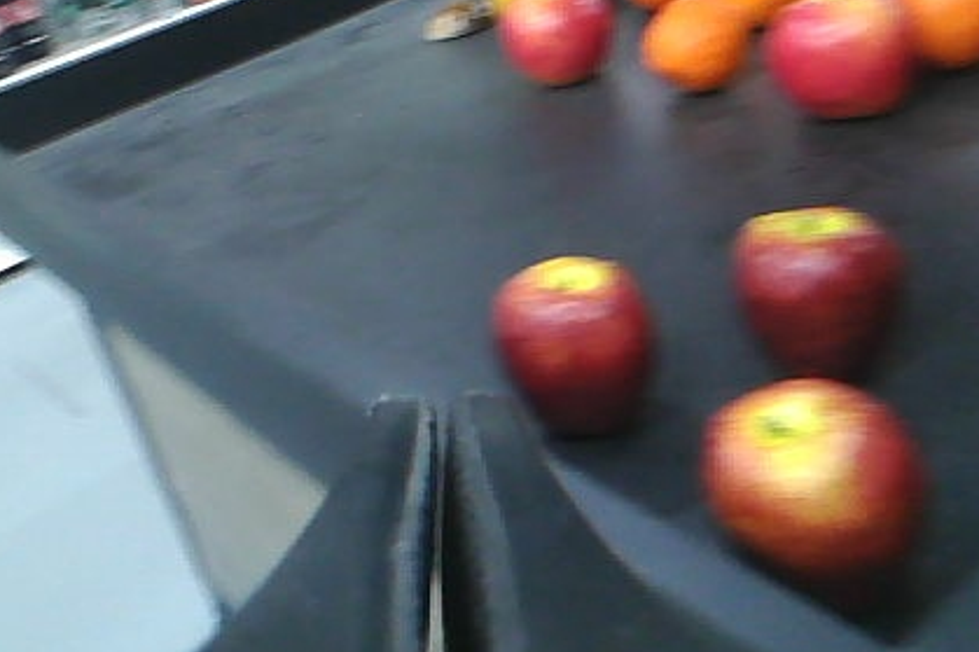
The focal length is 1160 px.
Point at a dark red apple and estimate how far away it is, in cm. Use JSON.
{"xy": [573, 328], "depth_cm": 53.4}
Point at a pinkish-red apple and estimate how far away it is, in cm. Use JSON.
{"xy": [839, 47], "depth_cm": 78.5}
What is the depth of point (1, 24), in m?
2.929
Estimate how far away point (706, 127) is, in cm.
88.0
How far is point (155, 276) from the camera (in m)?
0.716
